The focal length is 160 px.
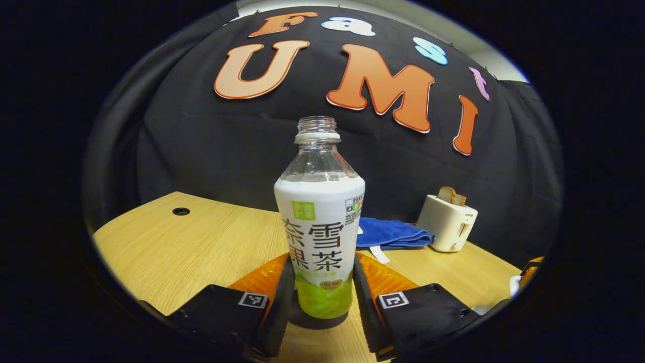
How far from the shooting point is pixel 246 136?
1.345ft

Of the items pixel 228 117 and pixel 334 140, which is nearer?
pixel 334 140

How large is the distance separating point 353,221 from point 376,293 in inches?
2.21

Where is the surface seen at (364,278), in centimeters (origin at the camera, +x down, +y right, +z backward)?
(7.6, 3.0, -9.3)

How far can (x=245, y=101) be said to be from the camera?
0.364 meters

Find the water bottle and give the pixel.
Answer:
(319, 222)

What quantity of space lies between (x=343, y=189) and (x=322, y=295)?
0.102 metres

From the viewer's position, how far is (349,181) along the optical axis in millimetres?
87

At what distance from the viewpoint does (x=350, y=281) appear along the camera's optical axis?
11.1cm

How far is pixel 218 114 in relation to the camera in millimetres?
361

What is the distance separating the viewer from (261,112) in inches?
15.36

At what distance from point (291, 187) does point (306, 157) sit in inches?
0.92

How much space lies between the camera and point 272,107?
391 millimetres

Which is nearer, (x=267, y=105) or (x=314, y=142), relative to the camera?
(x=314, y=142)

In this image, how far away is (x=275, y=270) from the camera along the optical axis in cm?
10.3

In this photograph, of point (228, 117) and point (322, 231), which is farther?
point (228, 117)

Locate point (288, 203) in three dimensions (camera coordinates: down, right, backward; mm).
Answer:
(13, -18, -87)

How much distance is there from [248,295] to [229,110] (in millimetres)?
488
